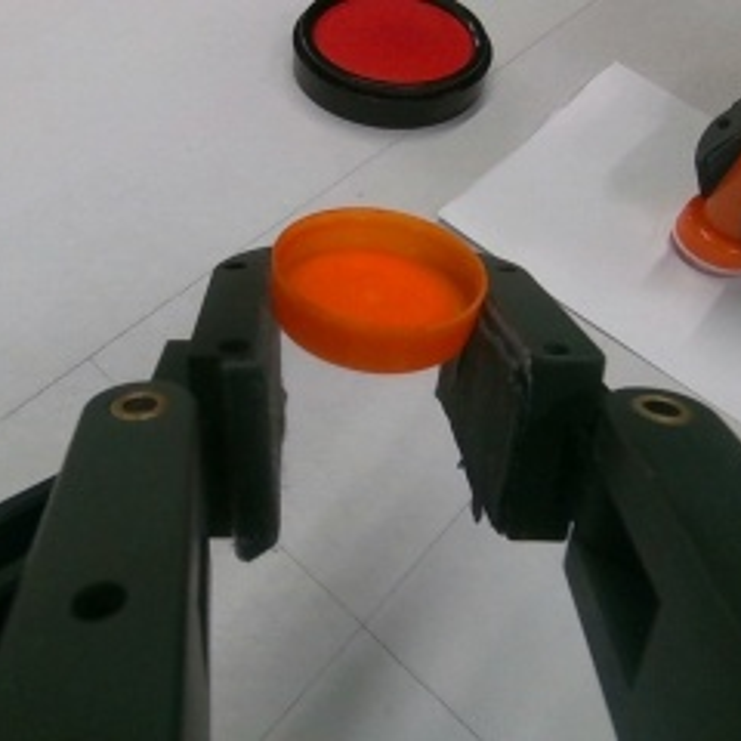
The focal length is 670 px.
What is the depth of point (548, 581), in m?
0.140
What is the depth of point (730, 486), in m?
0.063
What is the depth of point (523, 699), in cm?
12.7
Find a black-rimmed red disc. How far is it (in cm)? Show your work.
Position in the image: (393, 54)
Edge pixels: (297, 63), (489, 63)
Apparent size = 489 − 297 = 192 px
Real size ≈ 6.4 cm
Depth = focal length × real size ÷ apparent size = 670 × 6.4 ÷ 192 = 22.3 cm
